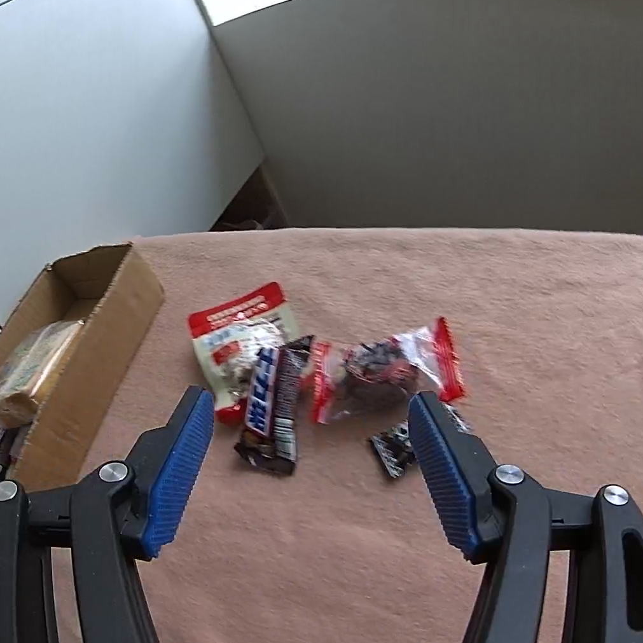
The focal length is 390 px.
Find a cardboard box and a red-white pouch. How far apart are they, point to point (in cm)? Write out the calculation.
Cardboard box: at (116, 305), depth ≈ 29.1 cm
Red-white pouch: at (233, 331), depth ≈ 27.5 cm
Gap in the image plane ≈ 10.3 cm
Depth gap = 29.1 - 27.5 = 1.6 cm
Total distance = sqrt(gap in the image plane^2 + depth gap^2) = sqrt(10.3^2 + 1.6^2) = 10.4 cm
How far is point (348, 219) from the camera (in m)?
0.858
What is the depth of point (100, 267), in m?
0.361
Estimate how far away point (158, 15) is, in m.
0.497
